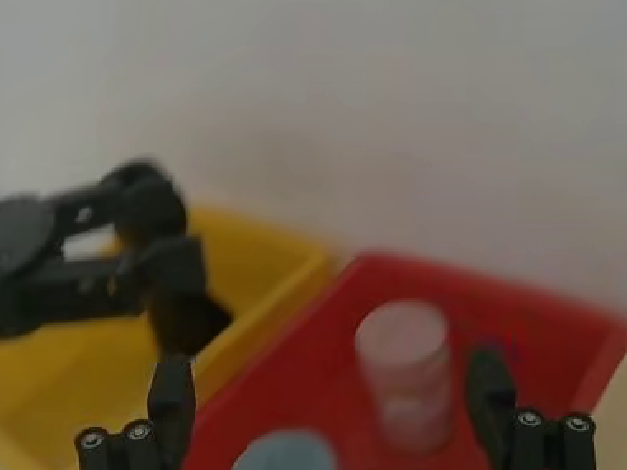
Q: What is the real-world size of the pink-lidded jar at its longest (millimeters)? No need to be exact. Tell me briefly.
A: Around 87 mm long.
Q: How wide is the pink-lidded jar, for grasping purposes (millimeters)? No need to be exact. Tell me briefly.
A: 47 mm wide.
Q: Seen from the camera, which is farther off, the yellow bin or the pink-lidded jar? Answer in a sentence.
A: I'd go with the yellow bin.
